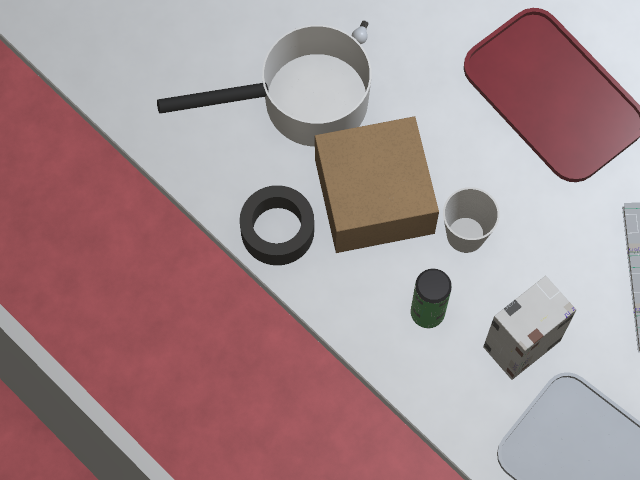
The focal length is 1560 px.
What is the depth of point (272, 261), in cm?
239.4
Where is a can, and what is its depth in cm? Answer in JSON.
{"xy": [430, 298], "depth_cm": 225.1}
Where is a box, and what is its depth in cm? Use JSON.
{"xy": [528, 327], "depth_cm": 220.8}
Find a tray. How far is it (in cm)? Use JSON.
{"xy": [554, 94], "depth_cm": 250.6}
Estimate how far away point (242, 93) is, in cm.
240.0
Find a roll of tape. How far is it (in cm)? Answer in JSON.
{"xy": [269, 202], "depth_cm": 241.4}
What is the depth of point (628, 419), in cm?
232.4
